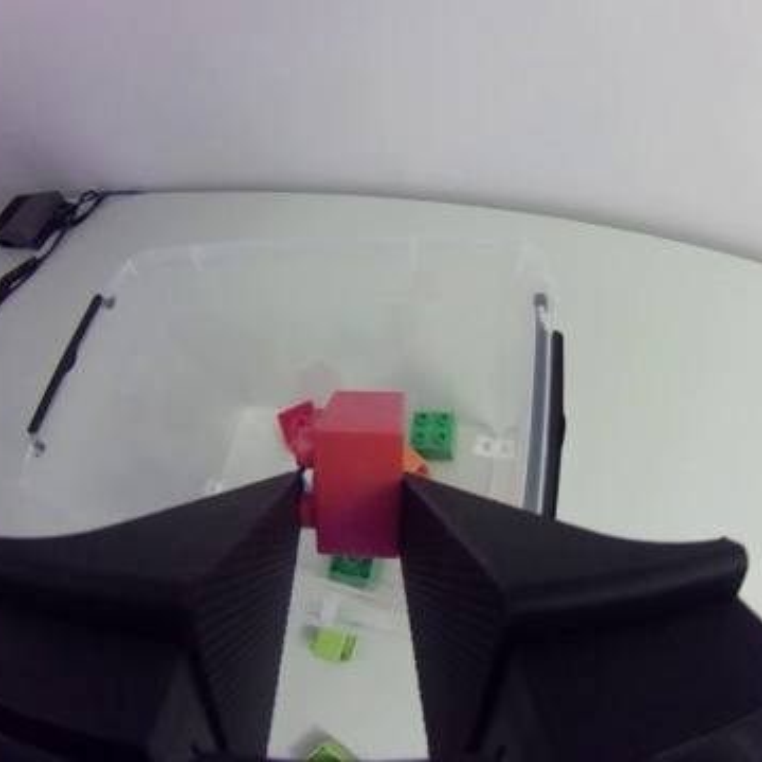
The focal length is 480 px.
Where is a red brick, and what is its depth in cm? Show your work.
Pixel: (358, 466)
Endpoints: (312, 474), (405, 474)
Size in pixels = 405 − 312 = 93 px
Actual size ≈ 2.0 cm
Depth = focal length × actual size / size in pixels = 480 × 2.0 / 93 = 10.3 cm
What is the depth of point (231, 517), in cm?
6.6
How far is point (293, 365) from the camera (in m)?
0.36
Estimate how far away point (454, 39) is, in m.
0.35
